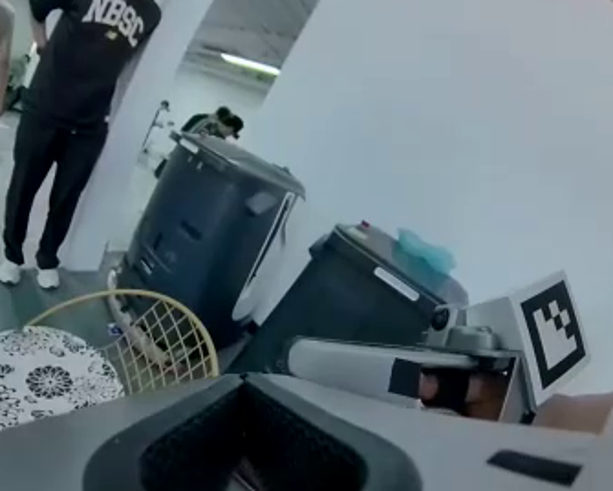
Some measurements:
Which would the camera see as farther away: the surface at [94, 217] or the surface at [77, 94]?
(1) the surface at [94, 217] (2) the surface at [77, 94]

(1) the surface at [94, 217]

Which would the camera see as farther away: the surface at [489, 250] or the surface at [370, 413]?
(1) the surface at [370, 413] (2) the surface at [489, 250]

(2) the surface at [489, 250]

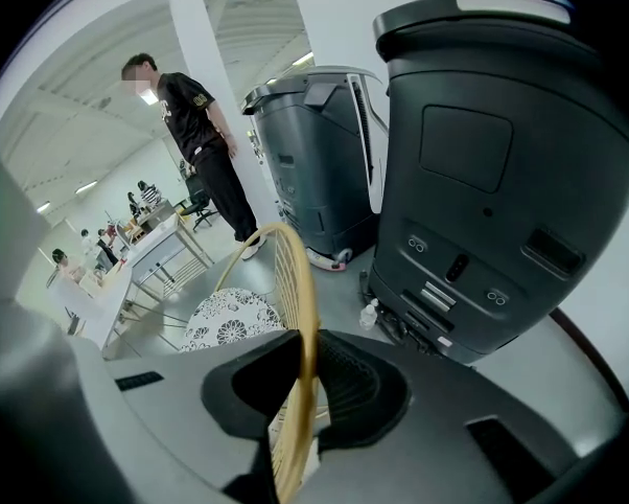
Which would the camera see as farther away: the surface at [204, 166] or the surface at [404, 353]?
(1) the surface at [404, 353] (2) the surface at [204, 166]

(2) the surface at [204, 166]

Which would the camera see as farther away: the surface at [315, 372] or the surface at [229, 310]?
(1) the surface at [229, 310] (2) the surface at [315, 372]

(1) the surface at [229, 310]

